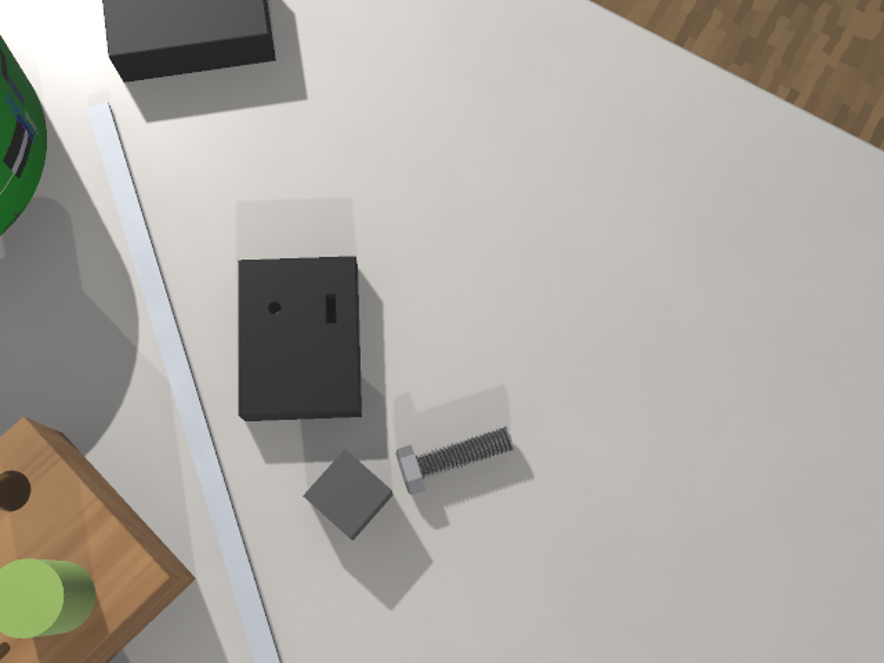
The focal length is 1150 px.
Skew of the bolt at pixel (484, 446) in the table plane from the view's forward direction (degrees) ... 67
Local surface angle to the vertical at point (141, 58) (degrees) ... 1
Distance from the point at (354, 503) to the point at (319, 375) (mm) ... 60
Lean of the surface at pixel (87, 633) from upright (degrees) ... 89
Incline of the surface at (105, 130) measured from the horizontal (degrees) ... 0
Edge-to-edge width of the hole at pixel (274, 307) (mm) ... 6
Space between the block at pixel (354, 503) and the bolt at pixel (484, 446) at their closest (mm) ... 6
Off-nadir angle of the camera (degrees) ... 12
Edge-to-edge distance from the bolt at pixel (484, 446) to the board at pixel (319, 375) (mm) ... 23
